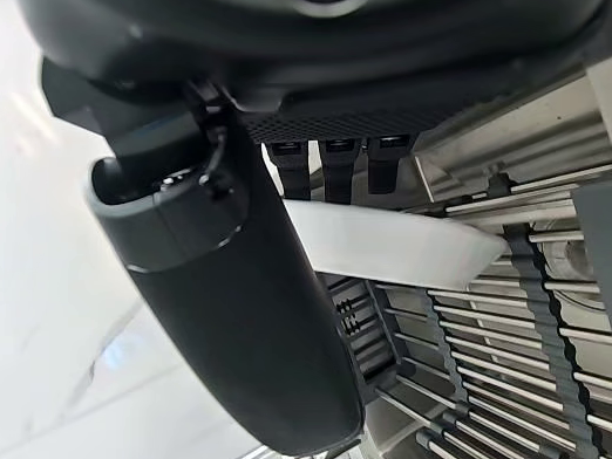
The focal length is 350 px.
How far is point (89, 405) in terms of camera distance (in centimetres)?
43.5

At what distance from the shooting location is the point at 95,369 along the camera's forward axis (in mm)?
442

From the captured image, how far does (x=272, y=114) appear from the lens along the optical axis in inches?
2.58

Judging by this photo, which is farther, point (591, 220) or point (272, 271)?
point (591, 220)

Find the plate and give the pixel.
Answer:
[387, 247]

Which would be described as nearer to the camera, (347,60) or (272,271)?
(347,60)

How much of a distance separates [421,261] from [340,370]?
90mm

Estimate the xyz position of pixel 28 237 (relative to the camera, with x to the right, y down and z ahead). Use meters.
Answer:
(-0.352, 0.010, 0.433)

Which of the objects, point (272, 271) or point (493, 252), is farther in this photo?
point (493, 252)

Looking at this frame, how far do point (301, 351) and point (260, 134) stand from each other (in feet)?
0.161

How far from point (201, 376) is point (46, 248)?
0.475 meters

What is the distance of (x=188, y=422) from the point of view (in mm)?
471

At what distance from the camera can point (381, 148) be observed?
5.11 inches

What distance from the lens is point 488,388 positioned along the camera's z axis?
0.294 meters

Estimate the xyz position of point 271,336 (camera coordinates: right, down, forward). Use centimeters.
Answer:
(-0.7, 2.2, 7.3)

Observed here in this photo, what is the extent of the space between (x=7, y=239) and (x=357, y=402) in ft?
1.676

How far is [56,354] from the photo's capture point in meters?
0.430

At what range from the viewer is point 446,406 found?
0.334 m
